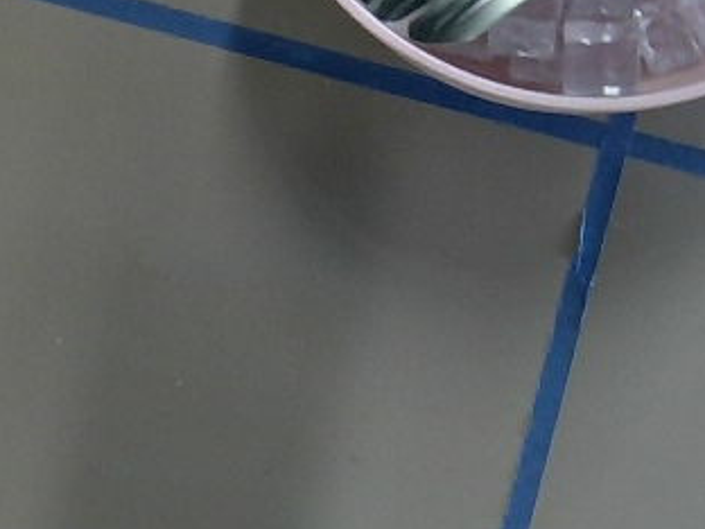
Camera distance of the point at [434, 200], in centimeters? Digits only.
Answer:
38.6
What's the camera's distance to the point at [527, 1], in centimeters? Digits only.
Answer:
31.9
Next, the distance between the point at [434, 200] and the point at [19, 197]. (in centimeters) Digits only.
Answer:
15.3
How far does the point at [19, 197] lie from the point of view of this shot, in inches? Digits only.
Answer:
15.6
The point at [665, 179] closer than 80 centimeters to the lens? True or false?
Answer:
true
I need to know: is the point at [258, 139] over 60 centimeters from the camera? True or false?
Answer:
false
